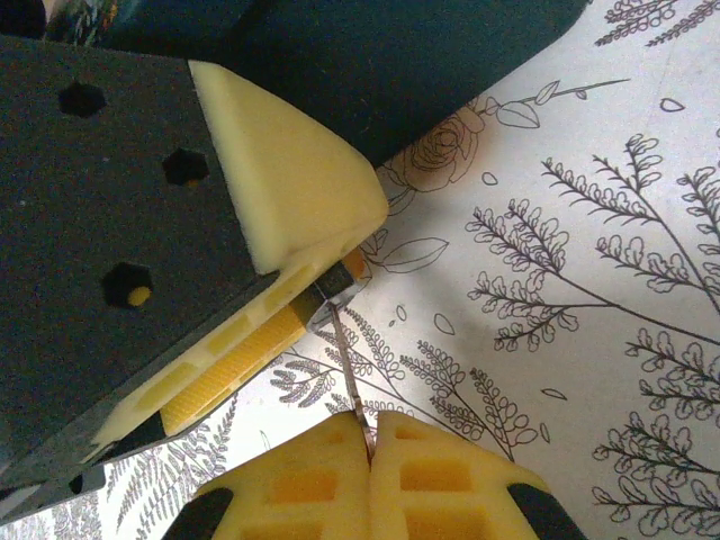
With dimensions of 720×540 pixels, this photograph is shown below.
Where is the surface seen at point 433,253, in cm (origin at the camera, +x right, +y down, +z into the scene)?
(1.8, -0.4, 11.3)

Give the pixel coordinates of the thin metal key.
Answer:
[349, 377]

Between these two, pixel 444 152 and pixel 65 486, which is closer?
pixel 65 486

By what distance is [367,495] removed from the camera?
0.204 ft

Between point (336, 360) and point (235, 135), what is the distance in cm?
8.2

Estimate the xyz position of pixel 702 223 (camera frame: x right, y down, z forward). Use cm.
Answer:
(6.0, -0.8, 7.7)

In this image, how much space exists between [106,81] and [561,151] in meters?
0.087

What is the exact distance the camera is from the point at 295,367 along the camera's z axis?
0.140 metres

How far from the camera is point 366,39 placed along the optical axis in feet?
0.281

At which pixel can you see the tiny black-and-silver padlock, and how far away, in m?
[333,290], 0.083 m

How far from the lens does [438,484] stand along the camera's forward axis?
2.89 inches

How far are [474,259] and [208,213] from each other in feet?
0.220

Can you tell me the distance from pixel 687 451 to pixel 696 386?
1.1 cm

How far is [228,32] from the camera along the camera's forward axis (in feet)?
0.250

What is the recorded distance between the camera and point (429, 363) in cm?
10.9

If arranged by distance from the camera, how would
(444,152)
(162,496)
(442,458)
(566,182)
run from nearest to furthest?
(442,458), (566,182), (444,152), (162,496)

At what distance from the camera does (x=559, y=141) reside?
97mm

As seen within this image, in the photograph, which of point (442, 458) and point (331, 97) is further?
point (331, 97)

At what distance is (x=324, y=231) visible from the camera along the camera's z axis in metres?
0.067
